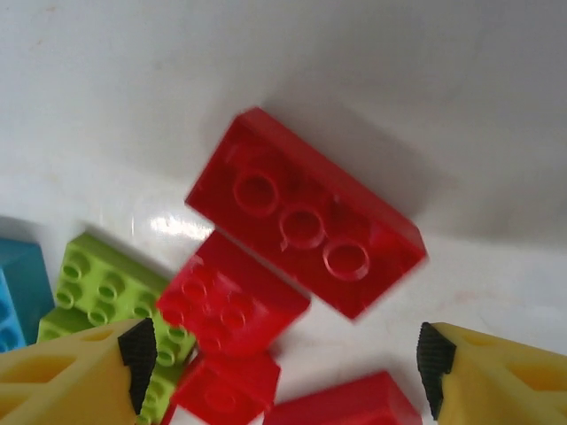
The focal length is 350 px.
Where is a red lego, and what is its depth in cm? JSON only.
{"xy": [267, 188], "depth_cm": 10.0}
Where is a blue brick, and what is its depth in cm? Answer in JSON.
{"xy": [27, 298], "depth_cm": 15.1}
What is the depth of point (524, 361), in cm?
6.9
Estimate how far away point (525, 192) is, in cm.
10.3
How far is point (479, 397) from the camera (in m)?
0.07
